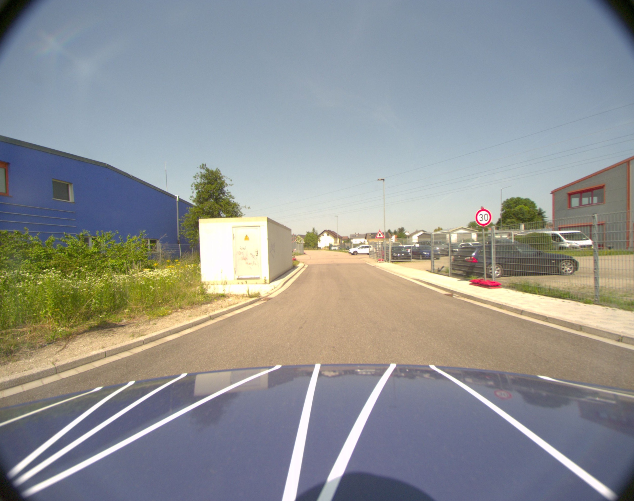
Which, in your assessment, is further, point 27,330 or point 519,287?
point 519,287

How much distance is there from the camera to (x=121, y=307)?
576 cm

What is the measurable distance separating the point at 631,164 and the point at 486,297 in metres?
23.8

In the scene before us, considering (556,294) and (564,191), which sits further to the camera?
(564,191)

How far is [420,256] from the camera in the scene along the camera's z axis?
1985cm

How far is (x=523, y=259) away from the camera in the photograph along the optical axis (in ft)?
21.6

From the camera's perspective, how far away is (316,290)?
9043 millimetres

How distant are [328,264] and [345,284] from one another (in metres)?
11.3

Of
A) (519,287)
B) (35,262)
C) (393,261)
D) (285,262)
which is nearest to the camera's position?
(519,287)

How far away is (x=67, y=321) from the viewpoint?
4684 mm

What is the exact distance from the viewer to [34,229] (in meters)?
11.7

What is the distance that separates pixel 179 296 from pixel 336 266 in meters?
13.3

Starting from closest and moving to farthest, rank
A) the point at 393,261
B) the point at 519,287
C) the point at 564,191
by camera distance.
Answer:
the point at 519,287, the point at 393,261, the point at 564,191

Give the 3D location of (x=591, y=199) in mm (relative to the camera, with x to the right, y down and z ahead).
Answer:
(25039, -4890, 20384)

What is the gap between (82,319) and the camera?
4.94 metres

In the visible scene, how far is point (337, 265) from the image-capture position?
19637mm

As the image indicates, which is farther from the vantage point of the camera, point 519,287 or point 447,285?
point 447,285

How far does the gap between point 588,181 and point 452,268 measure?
2270cm

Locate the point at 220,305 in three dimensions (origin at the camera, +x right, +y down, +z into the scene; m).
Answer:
(-2.99, 1.60, 6.79)

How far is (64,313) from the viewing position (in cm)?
466

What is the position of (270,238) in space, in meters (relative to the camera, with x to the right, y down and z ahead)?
(-2.17, -0.66, 10.05)

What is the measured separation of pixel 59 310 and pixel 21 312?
540 millimetres

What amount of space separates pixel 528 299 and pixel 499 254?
163 centimetres
